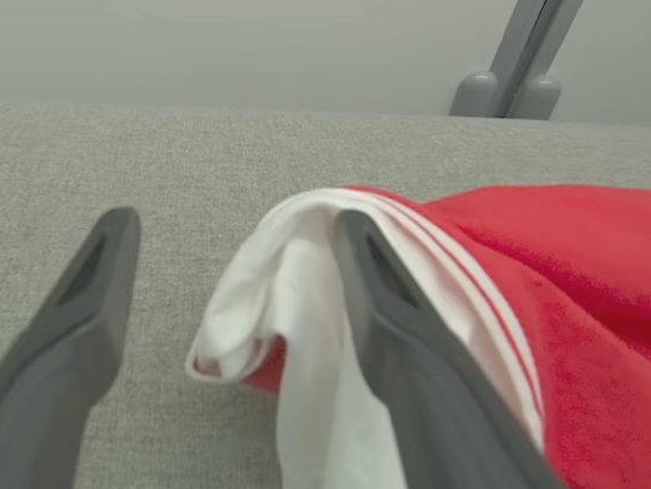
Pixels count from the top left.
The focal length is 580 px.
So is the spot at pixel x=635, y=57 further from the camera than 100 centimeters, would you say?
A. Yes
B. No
B

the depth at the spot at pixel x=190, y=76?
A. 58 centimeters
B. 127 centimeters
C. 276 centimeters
A

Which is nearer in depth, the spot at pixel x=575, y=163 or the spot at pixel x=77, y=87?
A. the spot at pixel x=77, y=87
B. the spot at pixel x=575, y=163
B

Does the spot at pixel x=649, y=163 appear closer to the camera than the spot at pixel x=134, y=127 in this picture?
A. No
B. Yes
A

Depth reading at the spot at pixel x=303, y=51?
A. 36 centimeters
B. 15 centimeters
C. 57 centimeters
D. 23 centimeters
C

